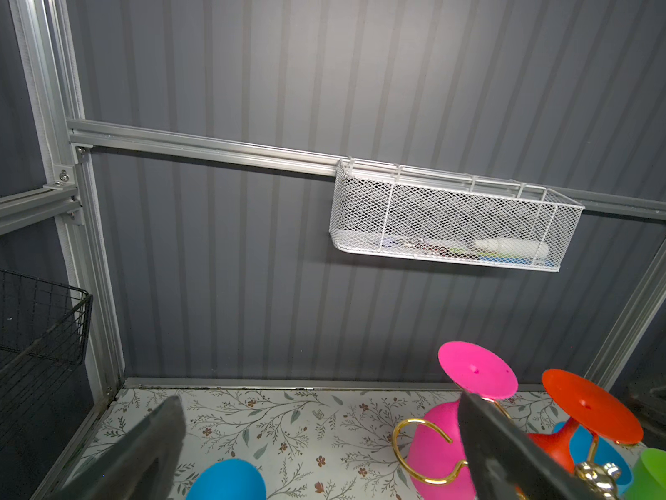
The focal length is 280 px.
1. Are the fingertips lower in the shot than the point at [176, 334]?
yes
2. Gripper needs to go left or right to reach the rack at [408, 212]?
right
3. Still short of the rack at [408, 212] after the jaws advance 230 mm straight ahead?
yes
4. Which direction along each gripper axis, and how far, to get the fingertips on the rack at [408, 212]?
134 mm to the right; 51 mm down; 330 mm forward
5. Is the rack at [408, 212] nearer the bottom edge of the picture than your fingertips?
no
